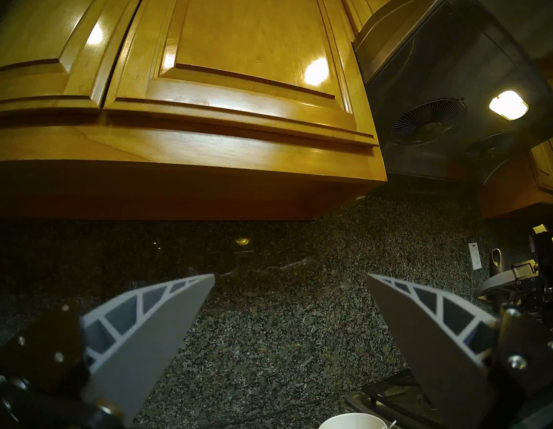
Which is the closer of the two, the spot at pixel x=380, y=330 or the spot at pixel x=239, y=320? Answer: the spot at pixel x=239, y=320
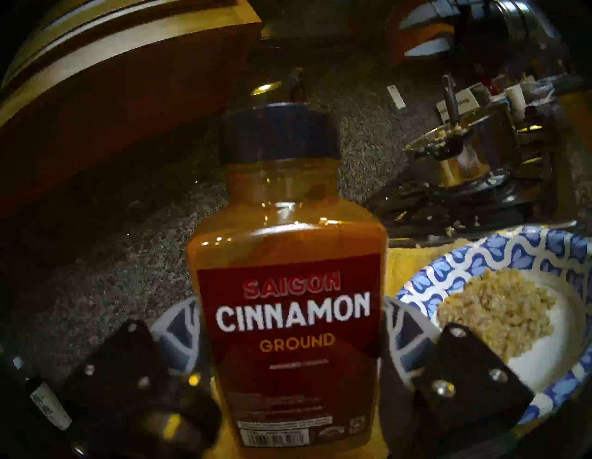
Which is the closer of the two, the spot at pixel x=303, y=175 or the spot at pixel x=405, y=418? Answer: the spot at pixel x=405, y=418
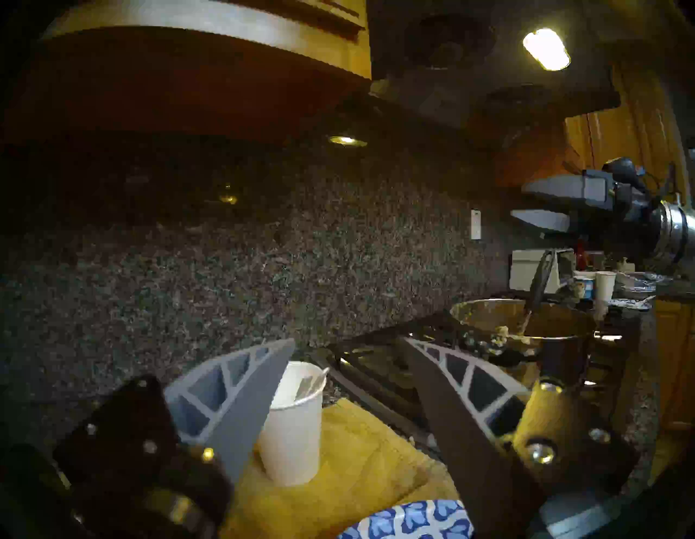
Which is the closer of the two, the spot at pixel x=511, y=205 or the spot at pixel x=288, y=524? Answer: the spot at pixel x=288, y=524
